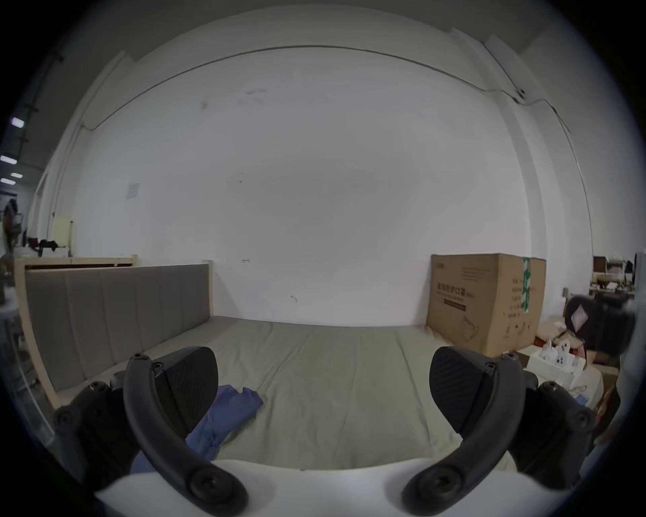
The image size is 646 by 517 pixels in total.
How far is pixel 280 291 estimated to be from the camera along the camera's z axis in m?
1.19

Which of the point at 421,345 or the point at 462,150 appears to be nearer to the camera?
the point at 421,345

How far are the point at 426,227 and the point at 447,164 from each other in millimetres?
601

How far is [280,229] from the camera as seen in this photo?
3.905 feet

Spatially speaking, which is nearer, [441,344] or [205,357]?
[205,357]

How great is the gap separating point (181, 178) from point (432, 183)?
76.92 inches

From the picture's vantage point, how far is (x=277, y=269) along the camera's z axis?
1.19 metres

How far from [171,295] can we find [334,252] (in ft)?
3.16

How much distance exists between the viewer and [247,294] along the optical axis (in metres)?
1.19

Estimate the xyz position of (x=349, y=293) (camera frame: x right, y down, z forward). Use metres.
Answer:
(0.165, 0.215, 1.199)

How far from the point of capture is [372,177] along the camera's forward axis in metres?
1.20

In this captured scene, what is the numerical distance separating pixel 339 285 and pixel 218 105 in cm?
186.0

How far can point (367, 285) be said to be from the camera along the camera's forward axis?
120.1cm

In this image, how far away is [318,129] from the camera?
1.19m

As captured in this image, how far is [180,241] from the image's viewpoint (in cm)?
117.5

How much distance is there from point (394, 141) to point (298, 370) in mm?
1542

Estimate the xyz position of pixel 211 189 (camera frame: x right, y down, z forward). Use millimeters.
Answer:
(-811, -510, 1180)

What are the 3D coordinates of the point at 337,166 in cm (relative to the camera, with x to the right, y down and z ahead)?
(10.0, -63.1, 119.3)

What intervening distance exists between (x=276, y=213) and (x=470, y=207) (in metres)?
1.49

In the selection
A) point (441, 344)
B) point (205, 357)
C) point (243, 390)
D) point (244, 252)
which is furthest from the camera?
point (244, 252)

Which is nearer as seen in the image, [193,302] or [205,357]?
[205,357]

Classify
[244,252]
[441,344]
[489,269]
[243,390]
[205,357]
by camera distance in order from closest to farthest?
[205,357] → [243,390] → [489,269] → [441,344] → [244,252]

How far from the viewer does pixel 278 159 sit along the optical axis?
46.76 inches
